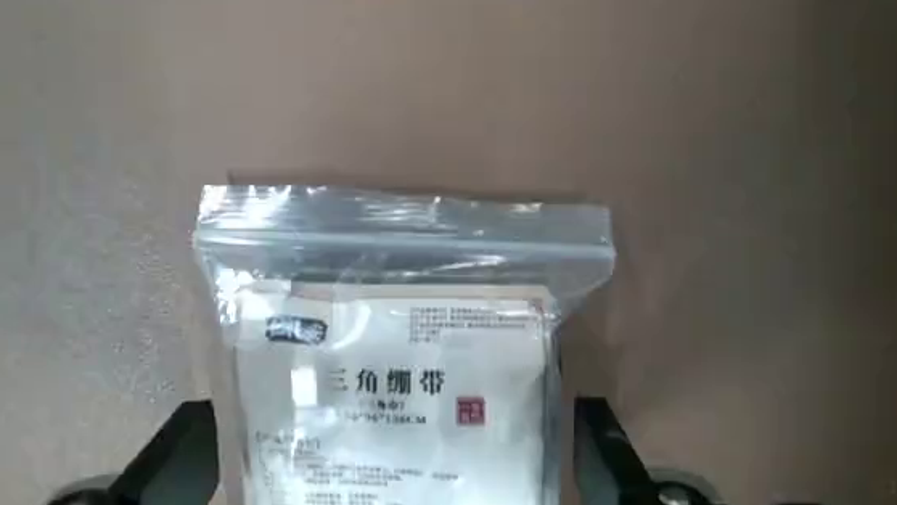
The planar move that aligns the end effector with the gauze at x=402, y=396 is two millimetres right and eleven millimetres up.
